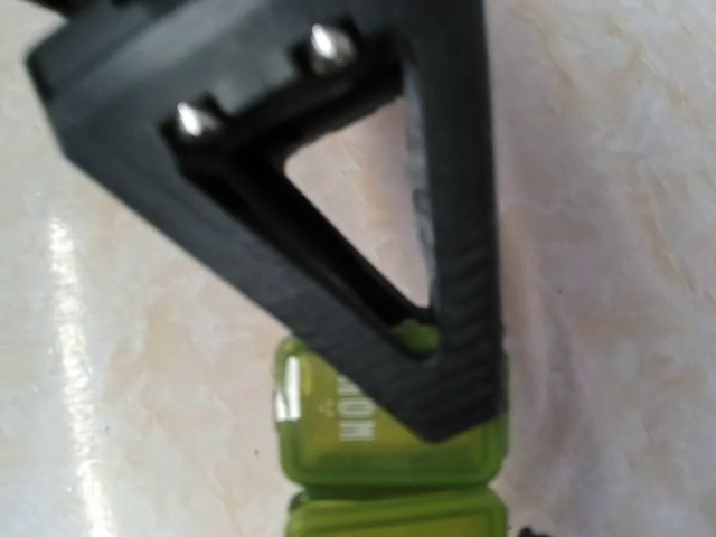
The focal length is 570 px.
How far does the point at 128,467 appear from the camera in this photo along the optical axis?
0.728ft

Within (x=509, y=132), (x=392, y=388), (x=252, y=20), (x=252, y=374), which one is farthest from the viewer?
(x=509, y=132)

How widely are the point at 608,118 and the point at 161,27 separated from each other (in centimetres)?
28.1

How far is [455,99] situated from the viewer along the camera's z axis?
7.6 cm

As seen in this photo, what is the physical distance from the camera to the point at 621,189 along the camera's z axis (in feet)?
0.917

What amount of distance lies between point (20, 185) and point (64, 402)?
10.9cm

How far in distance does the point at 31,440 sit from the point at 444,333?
8.31 inches

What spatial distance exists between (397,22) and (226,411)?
0.195m

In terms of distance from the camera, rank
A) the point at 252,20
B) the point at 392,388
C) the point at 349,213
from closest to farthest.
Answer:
the point at 252,20 < the point at 392,388 < the point at 349,213

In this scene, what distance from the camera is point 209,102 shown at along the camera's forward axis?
0.258 ft

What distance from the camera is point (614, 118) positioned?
0.293m

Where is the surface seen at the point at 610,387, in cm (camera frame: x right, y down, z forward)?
(12.0, 5.5, 24.8)

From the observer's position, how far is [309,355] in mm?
100

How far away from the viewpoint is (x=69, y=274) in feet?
0.800

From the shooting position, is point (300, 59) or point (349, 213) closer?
point (300, 59)

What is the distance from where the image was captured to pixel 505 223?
0.879ft

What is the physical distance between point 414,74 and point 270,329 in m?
0.182

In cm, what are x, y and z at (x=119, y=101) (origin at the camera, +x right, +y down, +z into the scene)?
(-3.2, -2.3, 7.4)

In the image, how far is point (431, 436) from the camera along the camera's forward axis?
3.75 inches

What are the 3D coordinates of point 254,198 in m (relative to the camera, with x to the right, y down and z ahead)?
(-0.019, -0.014, 0.110)

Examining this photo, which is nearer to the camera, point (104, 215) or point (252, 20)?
point (252, 20)

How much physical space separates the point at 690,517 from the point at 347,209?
0.219 meters

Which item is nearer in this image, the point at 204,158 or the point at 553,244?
the point at 204,158
